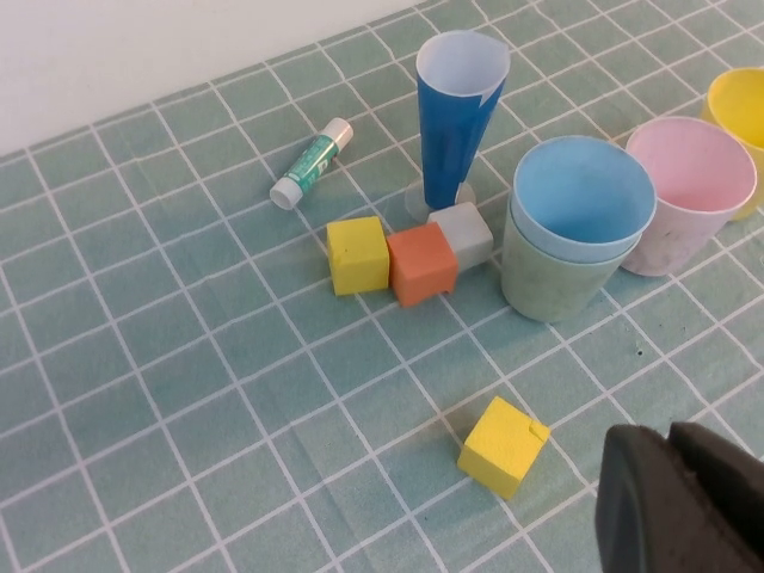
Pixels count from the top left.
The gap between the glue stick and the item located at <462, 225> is 8.8cm.
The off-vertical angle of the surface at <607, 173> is 4 deg.
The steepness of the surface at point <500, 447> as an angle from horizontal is 1 deg.
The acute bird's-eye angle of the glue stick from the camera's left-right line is 58 deg.
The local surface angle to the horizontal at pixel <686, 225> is 78 deg.
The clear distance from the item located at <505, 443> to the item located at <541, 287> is 7.1cm.
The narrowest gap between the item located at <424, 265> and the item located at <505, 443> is 8.7cm.
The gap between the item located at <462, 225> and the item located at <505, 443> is 10.5cm.
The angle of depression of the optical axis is 57 deg.
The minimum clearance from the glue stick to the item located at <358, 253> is 4.8cm.
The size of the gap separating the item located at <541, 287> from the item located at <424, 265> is 2.5cm.
